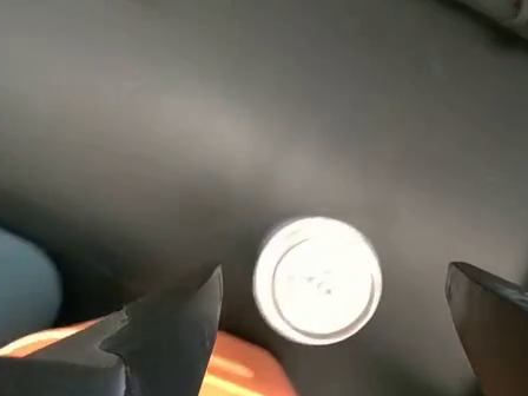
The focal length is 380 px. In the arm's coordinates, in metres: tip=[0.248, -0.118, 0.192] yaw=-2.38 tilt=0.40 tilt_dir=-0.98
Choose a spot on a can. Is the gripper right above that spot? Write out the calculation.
Can: at (318, 281)
Spot straight below the gripper: (307, 257)
Offset right in the picture ≈ 0.006 m
Offset up in the picture ≈ -0.011 m
Picture right, in the arm's axes = (cos(yaw), sin(yaw)) = (cos(-2.38), sin(-2.38)) = (-0.724, -0.690)
Picture up, in the arm's axes = (-sin(yaw), cos(yaw)) = (0.690, -0.724)
Move = offset right × picture right + offset up × picture up = 0.006 × (-0.724, -0.690) + (-0.011) × (0.690, -0.724) = (-0.012, 0.004) m
New position = tip + move = (0.248, -0.118) + (-0.012, 0.004) = (0.236, -0.114) m
Length of the move = √((-0.012)² + 0.004²) = 0.013 m
Lined up (within 0.02 m)? 0.013 < 0.02, so yes
